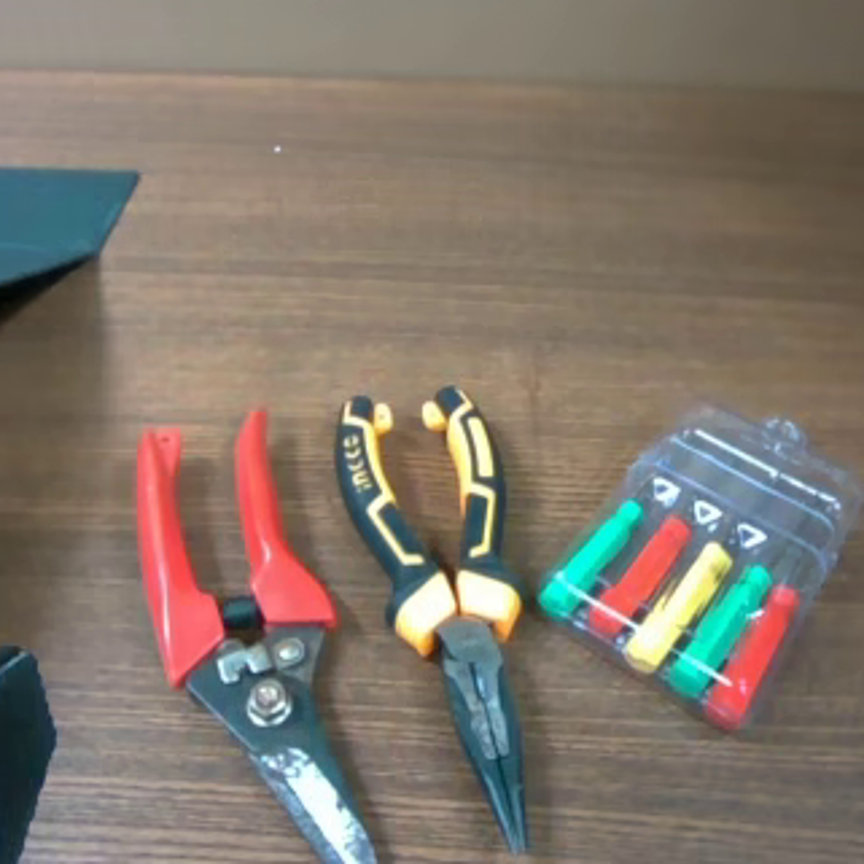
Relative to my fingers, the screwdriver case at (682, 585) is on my right.
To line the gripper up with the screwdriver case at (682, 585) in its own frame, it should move 65 millimetres to the right and 104 millimetres down.
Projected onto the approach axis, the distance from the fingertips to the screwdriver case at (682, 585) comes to 154 millimetres.
